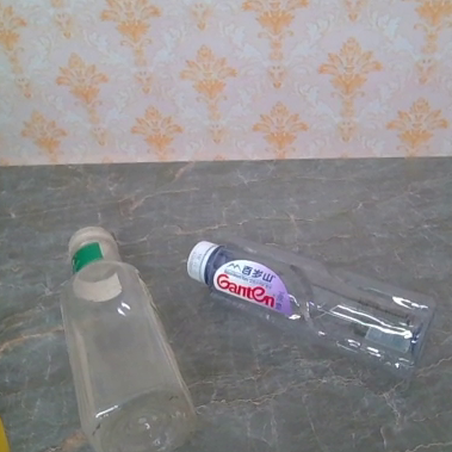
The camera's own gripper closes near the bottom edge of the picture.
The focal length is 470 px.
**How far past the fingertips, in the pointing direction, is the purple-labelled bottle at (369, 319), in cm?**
17.7 centimeters

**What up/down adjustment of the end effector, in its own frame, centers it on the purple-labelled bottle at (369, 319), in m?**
Down by 0.087 meters

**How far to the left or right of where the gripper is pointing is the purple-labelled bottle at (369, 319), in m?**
Right by 0.082 meters

